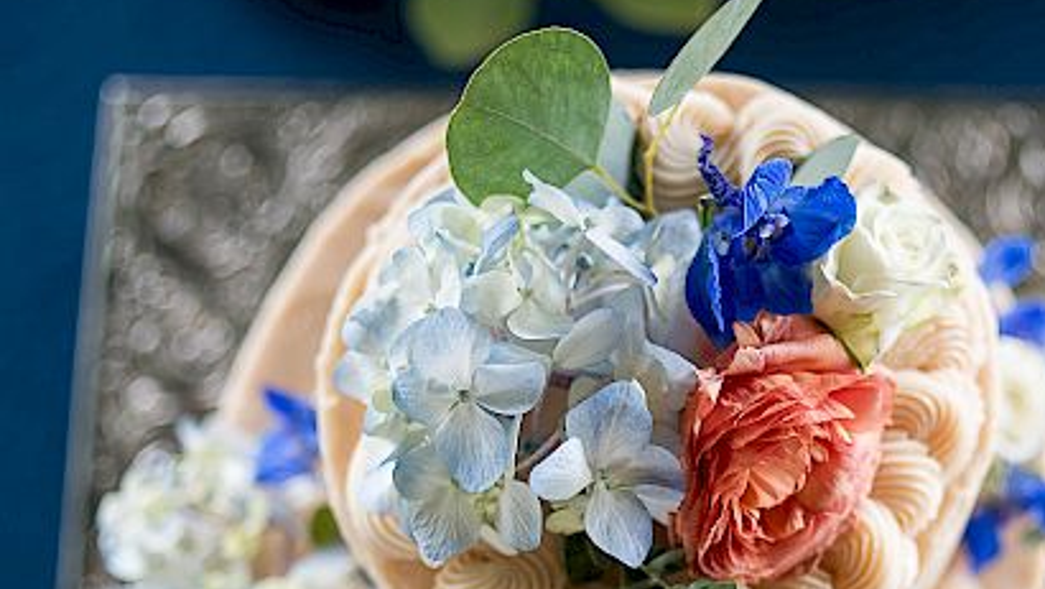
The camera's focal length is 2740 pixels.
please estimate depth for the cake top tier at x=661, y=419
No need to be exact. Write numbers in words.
six hundred ten millimetres
